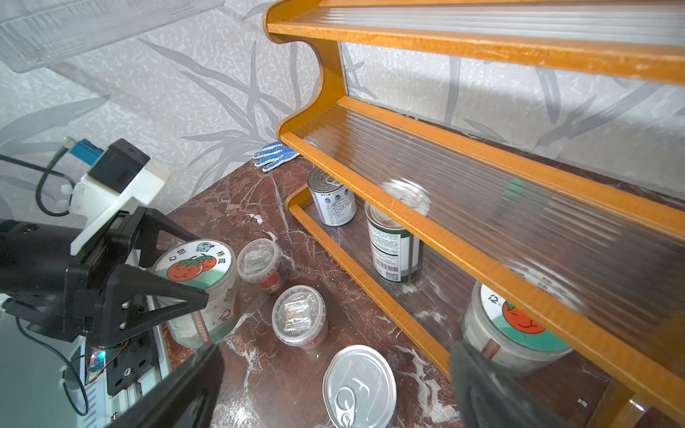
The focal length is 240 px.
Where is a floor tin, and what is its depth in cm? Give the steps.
Pixel: (359, 382)
Endpoints: (322, 386), (395, 386)
Span in the image = 395 − 322 = 73 px
Real span ≈ 7.6 cm
Distance from the camera = focal length × real span / span in the image = 240 × 7.6 / 73 = 25.0 cm
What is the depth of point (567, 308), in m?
0.166
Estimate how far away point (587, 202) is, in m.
0.215
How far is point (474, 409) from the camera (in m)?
0.081
